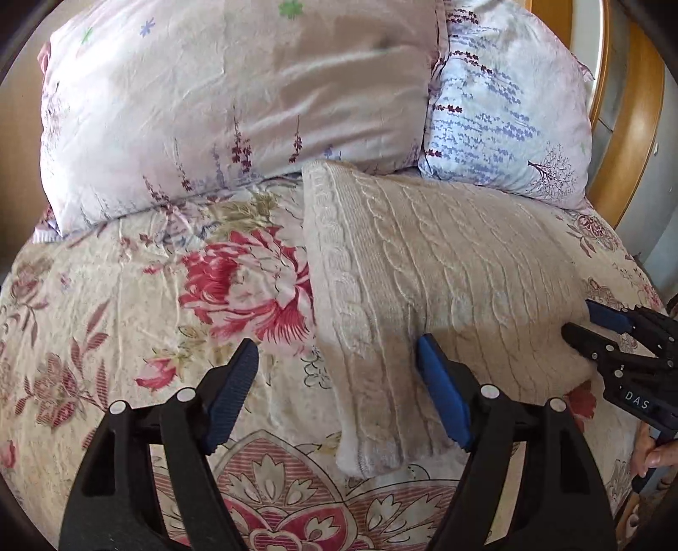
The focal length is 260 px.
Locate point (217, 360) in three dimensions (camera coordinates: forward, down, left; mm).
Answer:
(137, 50, 72)

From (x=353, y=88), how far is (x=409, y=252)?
0.194m

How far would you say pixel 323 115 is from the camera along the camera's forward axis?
219 mm

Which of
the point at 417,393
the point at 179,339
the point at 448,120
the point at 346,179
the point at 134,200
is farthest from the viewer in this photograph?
the point at 448,120

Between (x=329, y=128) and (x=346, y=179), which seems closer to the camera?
(x=346, y=179)

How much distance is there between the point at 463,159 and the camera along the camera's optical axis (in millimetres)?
278

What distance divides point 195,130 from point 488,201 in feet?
0.880

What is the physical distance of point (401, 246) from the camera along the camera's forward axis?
133mm

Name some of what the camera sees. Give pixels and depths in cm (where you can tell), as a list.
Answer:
- curved wooden headboard [636,127]
- cream cable-knit sweater [445,263]
- flowered bedspread [127,297]: 15.8 cm

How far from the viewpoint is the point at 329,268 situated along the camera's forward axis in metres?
0.126

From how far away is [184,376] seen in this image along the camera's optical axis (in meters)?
0.127

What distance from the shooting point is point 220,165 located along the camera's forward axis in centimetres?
22.1

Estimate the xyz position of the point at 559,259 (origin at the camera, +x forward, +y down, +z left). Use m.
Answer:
(0.156, -0.014, -0.183)

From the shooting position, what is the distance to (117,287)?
163 mm

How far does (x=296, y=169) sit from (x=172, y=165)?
0.133 metres

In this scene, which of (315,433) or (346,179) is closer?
(315,433)

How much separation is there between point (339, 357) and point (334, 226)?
74mm

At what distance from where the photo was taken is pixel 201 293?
6.59 inches
